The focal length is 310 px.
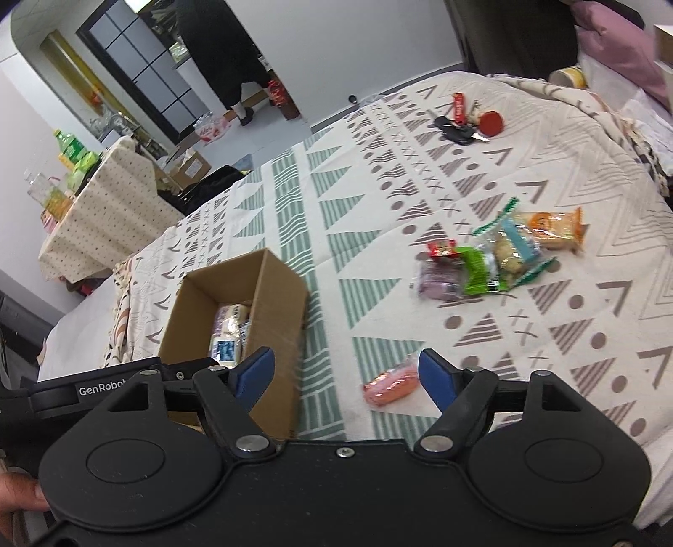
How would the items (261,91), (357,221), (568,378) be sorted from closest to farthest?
1. (568,378)
2. (357,221)
3. (261,91)

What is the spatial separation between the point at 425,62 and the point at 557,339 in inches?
63.57

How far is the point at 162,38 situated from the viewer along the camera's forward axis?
1936 mm

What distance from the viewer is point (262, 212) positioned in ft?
1.87

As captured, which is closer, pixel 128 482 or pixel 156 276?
pixel 128 482

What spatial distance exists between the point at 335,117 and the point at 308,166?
44.14 inches

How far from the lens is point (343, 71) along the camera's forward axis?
1.33 m

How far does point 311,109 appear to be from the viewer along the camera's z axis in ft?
4.91

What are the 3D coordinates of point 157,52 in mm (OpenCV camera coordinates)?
(-1823, -2177, 2048)

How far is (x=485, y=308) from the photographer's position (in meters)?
0.29

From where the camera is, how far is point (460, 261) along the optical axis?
31.3cm

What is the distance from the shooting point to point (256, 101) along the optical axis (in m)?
2.30

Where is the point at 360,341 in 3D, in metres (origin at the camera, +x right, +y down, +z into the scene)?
(0.017, 0.070, 0.335)

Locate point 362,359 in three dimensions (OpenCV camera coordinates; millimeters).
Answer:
(18, 86, 323)

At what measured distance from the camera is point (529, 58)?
1.390 feet

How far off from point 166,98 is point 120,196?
8.339 feet

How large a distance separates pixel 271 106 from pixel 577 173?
238.7 cm

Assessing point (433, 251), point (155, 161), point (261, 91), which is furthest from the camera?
point (155, 161)

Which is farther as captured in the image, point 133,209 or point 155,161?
point 155,161

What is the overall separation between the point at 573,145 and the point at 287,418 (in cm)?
47.3

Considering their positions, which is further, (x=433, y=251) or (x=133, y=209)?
(x=133, y=209)

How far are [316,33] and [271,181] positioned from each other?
1.09 metres

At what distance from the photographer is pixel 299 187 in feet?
1.82
